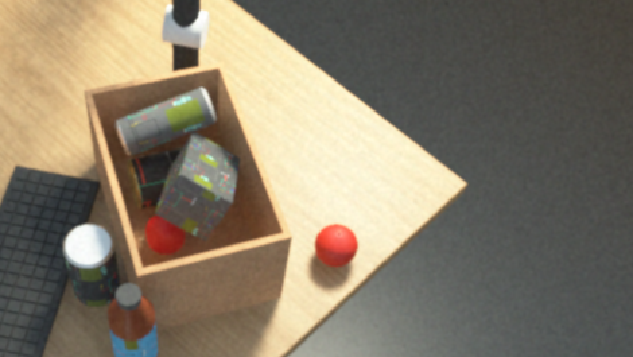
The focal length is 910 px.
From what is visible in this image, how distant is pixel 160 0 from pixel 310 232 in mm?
521

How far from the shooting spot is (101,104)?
4.161 ft

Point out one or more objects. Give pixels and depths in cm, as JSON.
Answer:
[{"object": "can", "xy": [92, 264], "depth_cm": 115.1}, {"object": "bottle", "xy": [132, 330], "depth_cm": 109.6}]

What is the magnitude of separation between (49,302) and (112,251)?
14.0 cm

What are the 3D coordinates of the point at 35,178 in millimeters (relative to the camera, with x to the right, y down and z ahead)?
(-417, -1, 1336)

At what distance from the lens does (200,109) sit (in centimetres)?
125.2

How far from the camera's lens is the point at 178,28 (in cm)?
130.3

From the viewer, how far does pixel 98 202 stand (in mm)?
1345

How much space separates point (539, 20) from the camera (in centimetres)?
286.2

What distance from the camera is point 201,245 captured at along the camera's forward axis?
1320 millimetres

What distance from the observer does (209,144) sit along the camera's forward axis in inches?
50.04

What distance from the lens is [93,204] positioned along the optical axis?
1337 millimetres

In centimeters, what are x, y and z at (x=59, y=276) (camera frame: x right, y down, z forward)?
(-35.8, 13.7, 125.2)
